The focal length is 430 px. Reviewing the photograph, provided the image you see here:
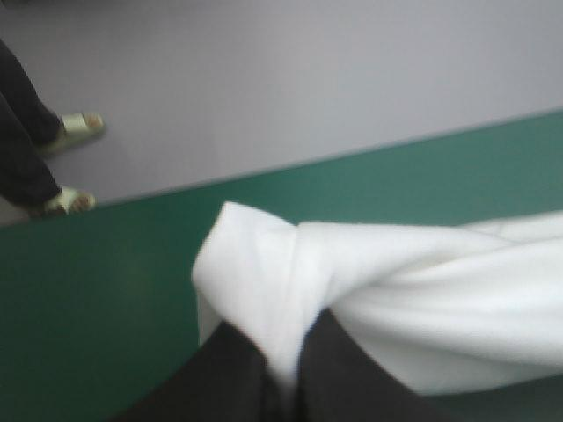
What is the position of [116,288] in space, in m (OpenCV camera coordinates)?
(-0.171, 0.105, 0.463)

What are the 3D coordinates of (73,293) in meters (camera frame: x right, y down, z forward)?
(-0.217, 0.111, 0.467)

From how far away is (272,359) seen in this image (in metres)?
0.085

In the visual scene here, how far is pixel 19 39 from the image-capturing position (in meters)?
2.270

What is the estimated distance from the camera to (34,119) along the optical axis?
154.5cm

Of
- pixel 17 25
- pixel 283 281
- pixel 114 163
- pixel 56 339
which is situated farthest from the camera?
pixel 17 25

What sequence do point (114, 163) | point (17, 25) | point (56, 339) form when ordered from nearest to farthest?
point (56, 339) → point (114, 163) → point (17, 25)

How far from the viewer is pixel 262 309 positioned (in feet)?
0.309

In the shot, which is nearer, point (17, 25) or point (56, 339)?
point (56, 339)

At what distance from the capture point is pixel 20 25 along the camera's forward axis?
92.04 inches

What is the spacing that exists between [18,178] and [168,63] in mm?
892

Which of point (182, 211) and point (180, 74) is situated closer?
point (182, 211)

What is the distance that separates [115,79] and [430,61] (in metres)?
1.363

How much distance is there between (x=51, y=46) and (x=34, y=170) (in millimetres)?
1110

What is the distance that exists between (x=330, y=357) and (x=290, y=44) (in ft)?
6.495

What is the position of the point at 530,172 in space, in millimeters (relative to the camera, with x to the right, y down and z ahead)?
(265, -18, 461)

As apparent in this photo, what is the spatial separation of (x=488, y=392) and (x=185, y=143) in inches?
58.75

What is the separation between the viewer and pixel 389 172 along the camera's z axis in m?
0.487

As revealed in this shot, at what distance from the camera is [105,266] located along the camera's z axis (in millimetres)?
479

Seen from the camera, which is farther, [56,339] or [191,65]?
[191,65]

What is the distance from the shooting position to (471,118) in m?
1.548

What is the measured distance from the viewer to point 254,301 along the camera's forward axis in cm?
9.6

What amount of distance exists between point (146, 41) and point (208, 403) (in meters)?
2.268
